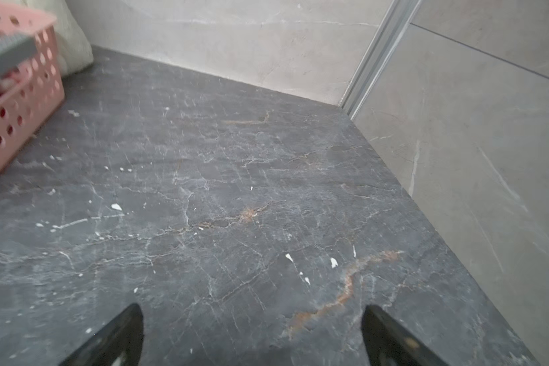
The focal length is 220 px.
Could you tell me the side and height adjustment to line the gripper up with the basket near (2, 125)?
left by 20.5 cm / up by 4.9 cm
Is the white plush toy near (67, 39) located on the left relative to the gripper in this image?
yes
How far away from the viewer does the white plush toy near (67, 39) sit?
around 26.9 cm
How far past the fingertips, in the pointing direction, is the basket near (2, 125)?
around 11.5 cm
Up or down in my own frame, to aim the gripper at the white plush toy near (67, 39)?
up
